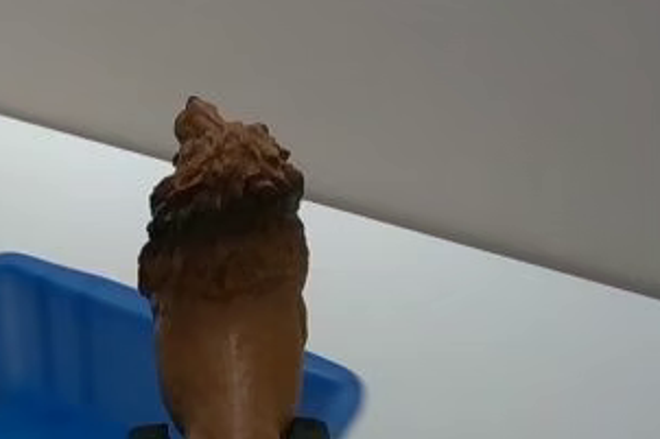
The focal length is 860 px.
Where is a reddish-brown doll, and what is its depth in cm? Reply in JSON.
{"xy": [224, 293], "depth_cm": 16.7}
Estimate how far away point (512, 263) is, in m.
0.520
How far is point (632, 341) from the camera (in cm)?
46.1
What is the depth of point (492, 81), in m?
0.495
